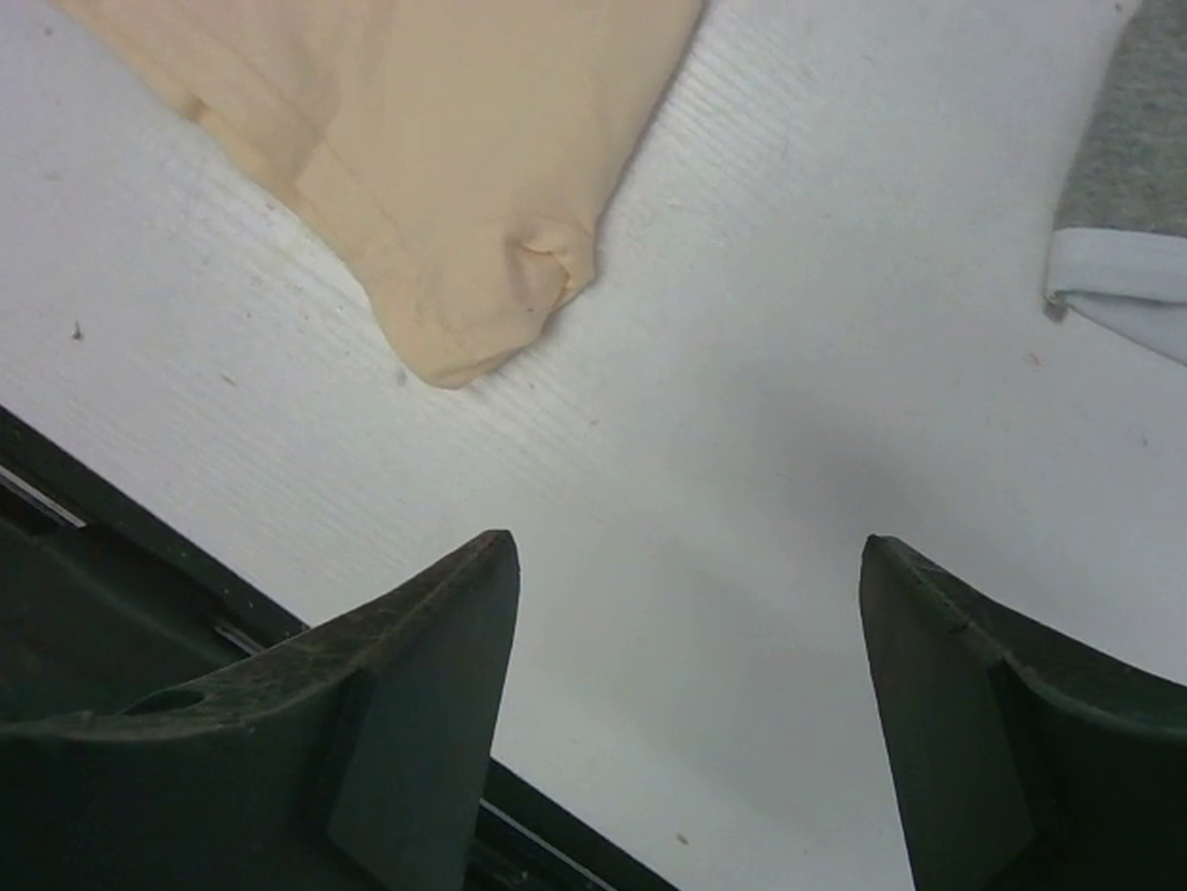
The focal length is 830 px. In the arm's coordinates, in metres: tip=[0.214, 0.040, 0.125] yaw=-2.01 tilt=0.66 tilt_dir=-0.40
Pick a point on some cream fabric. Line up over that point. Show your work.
Cream fabric: at (432, 118)
Spot straight below the gripper: (702, 432)
Gap right in the picture ≈ -0.082 m
Gap up in the picture ≈ 0.096 m
Picture right, in the arm's axes = (cos(yaw), sin(yaw)) = (cos(-2.01), sin(-2.01)) = (-0.425, -0.905)
Picture up, in the arm's axes = (-sin(yaw), cos(yaw)) = (0.905, -0.425)
Move = gap right × picture right + gap up × picture up = -0.082 × (-0.425, -0.905) + 0.096 × (0.905, -0.425) = (0.122, 0.033) m
Goal = tip + move = (0.214, 0.040) + (0.122, 0.033) = (0.336, 0.073) m
Distance to move = √(0.122² + 0.033²) = 0.126 m
Lined up already (within 0.02 m)? 0.126 ≥ 0.02, so no
